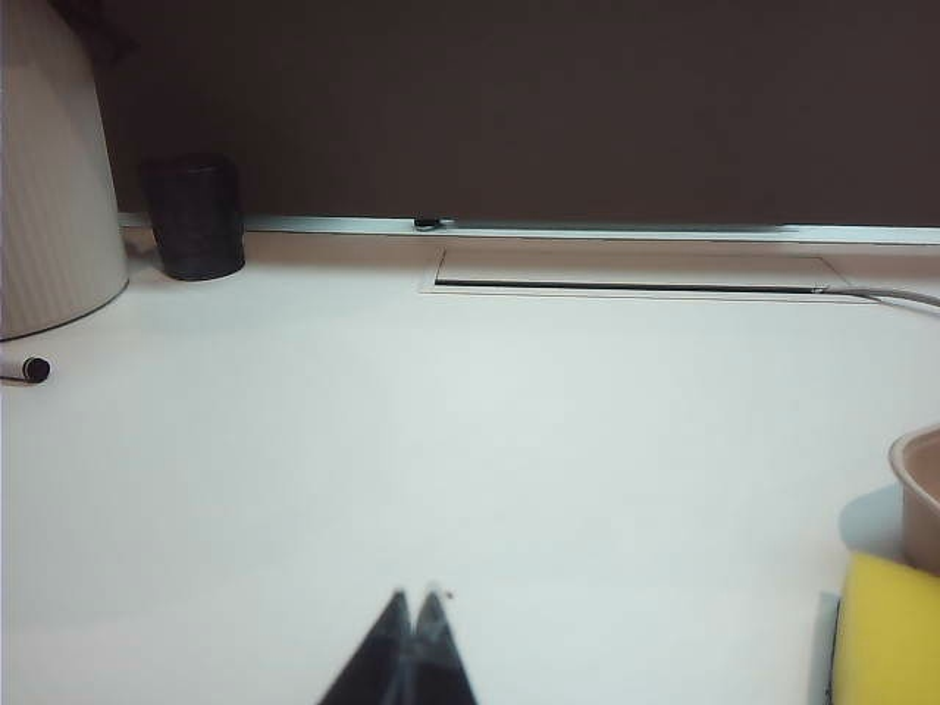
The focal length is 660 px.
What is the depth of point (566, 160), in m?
0.645
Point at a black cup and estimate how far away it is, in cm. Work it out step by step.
Position in the image: (199, 216)
Opposite edges: (185, 155), (202, 280)
Apparent size = sqrt((202 - 185)^2 + (280 - 155)^2) = 126 px
Physical size ≈ 10.9 cm
Distance = focal length * physical size / apparent size = 660 * 10.9 / 126 = 57.1 cm
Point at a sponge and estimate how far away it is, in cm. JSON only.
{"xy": [892, 636], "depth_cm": 24.2}
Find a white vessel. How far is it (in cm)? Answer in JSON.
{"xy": [52, 168], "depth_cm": 46.6}
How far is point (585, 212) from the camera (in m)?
0.674
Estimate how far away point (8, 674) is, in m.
0.253
